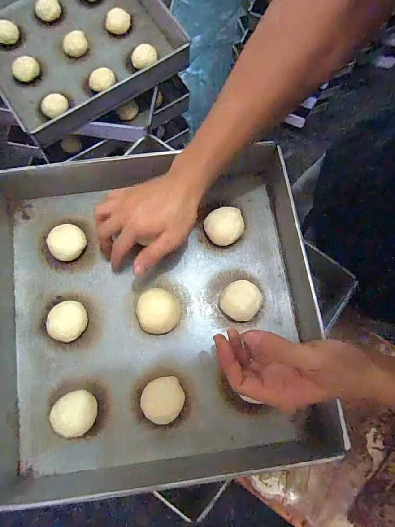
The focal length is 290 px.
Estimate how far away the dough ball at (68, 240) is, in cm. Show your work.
Opposite edges: (45, 243), (87, 243)
True size ≈ 6.1 cm
Apparent size = 87 − 45 = 42 px
Distance = focal length × true size / apparent size = 290 × 6.1 / 42 = 42.1 cm
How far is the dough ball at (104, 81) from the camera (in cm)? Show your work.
Opposite edges: (88, 80), (116, 80)
True size ≈ 6.7 cm
Apparent size = 116 − 88 = 28 px
Distance = focal length × true size / apparent size = 290 × 6.7 / 28 = 69.4 cm
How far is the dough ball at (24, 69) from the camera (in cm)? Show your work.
Opposite edges: (11, 69), (40, 69)
True size ≈ 6.9 cm
Apparent size = 40 − 11 = 29 px
Distance = focal length × true size / apparent size = 290 × 6.9 / 29 = 69.0 cm
